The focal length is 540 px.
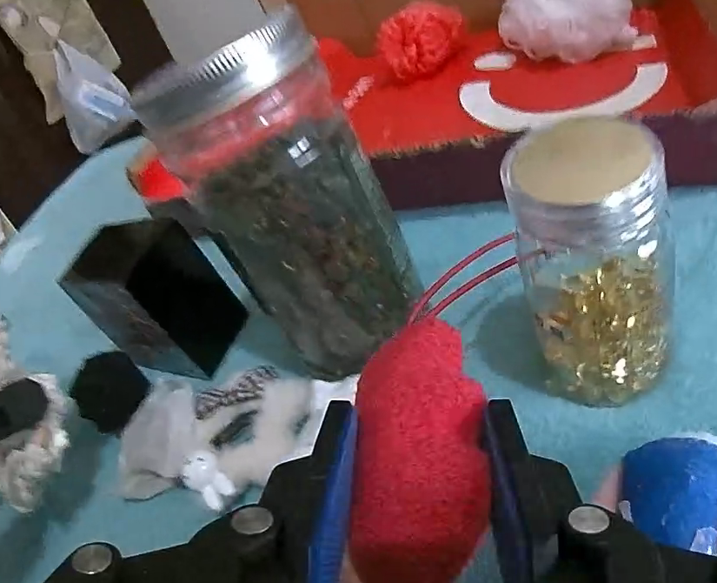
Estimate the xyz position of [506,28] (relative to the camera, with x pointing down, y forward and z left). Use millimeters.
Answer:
(-190, 344, -103)

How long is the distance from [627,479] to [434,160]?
6.05 inches

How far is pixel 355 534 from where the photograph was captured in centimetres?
10.2

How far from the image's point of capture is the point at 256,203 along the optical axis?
148mm

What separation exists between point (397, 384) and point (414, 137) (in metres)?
0.23

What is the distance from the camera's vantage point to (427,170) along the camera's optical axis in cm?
23.5

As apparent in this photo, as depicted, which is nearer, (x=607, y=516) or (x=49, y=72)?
(x=607, y=516)

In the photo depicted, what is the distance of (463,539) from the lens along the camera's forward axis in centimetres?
9.9

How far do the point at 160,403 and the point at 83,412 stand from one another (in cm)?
5.5

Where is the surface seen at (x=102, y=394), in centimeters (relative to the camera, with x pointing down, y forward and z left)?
(4.8, 23.0, 12.1)

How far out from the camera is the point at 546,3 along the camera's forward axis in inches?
11.66

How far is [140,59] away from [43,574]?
1.73 m

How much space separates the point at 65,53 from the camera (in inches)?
47.71

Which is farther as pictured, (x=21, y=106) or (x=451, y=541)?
(x=21, y=106)

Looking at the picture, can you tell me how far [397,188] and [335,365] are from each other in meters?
0.10

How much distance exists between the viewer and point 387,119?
1.151 feet

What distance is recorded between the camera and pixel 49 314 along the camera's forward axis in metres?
0.38

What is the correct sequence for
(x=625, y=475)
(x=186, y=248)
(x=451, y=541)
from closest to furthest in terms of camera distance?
(x=451, y=541)
(x=625, y=475)
(x=186, y=248)

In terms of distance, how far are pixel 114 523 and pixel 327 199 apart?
164mm

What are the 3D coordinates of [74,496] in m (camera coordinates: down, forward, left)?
(0.098, 0.220, 0.139)

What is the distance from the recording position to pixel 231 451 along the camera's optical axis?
18.4cm

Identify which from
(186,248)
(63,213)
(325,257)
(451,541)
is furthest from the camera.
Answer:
(63,213)

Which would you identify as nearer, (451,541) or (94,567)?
(94,567)
